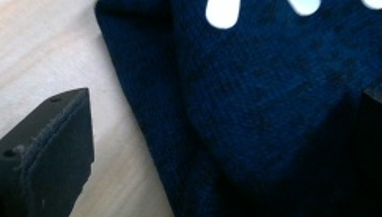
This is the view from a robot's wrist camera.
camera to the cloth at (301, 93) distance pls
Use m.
Roughly 0.097 meters from the viewpoint.
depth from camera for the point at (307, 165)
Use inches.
It's roughly 3.7 inches from the lens.
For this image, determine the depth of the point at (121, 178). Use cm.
Approximately 11.7 centimeters.
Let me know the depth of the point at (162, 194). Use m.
It's about 0.119 meters away.
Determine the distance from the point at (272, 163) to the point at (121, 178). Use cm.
It comes to 5.3 centimeters.
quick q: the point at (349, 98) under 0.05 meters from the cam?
no
